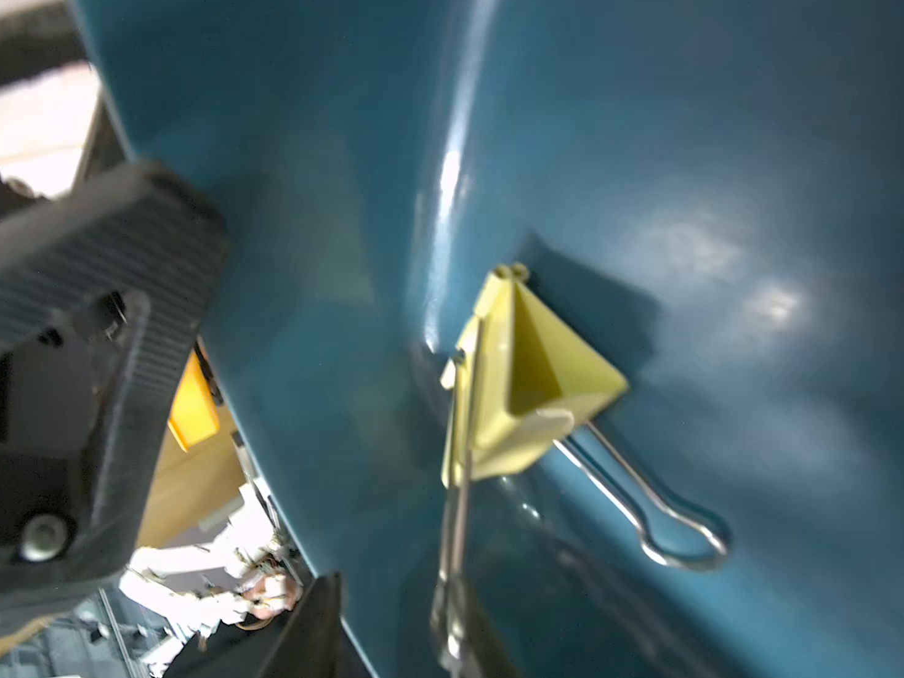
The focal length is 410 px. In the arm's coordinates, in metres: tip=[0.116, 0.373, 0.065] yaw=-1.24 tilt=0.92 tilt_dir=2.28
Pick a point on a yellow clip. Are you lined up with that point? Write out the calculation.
Yellow clip: pixel (542, 385)
Where the gripper would land if lowered straight down: (531, 473)
Gap right in the image ≈ 0.001 m
Gap up in the image ≈ 0.045 m
Image right, in the arm's axes = (cos(yaw), sin(yaw)) = (cos(-1.24), sin(-1.24)) = (0.325, -0.946)
Image up, in the arm's axes = (-sin(yaw), cos(yaw)) = (0.946, 0.325)
Move = gap right · image right + gap up · image up = 0.001 · (0.325, -0.946) + 0.045 · (0.946, 0.325) = (0.043, 0.014) m
New position = tip + move = (0.116, 0.373) + (0.043, 0.014) = (0.159, 0.387) m
Length of the move = √(0.043² + 0.014²) = 0.045 m
Lined up (within 0.02 m)? 0.045 ≥ 0.02, so no
